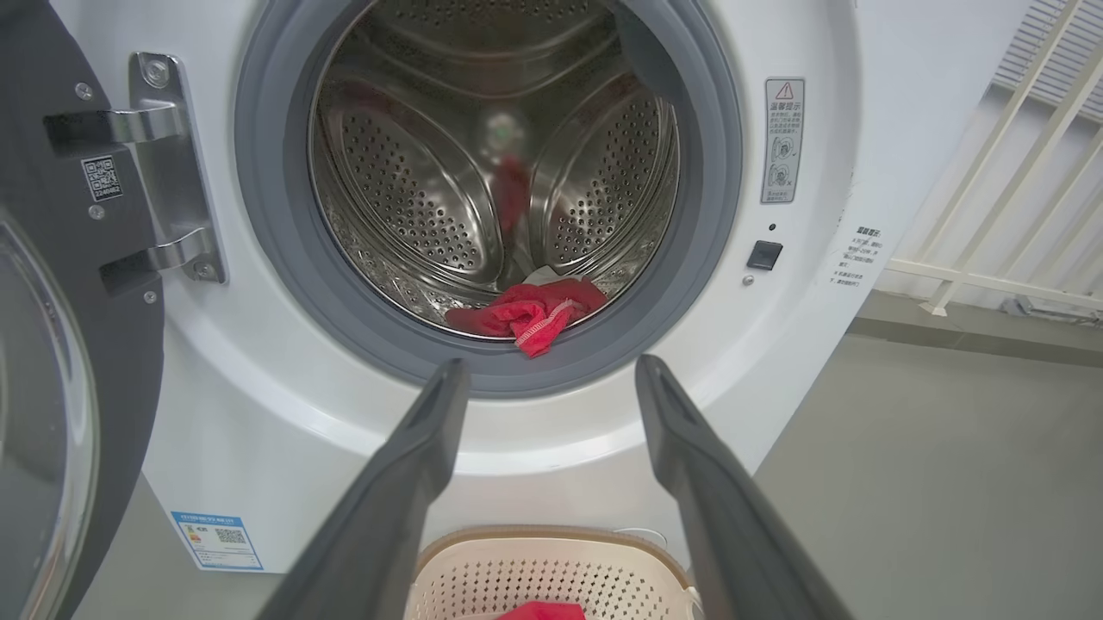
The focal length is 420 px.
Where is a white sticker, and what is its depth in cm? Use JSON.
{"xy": [782, 87], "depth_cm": 26.5}
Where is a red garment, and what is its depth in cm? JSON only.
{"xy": [534, 311], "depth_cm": 42.3}
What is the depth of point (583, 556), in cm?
48.2
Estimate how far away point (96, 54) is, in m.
0.212
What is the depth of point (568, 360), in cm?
38.2
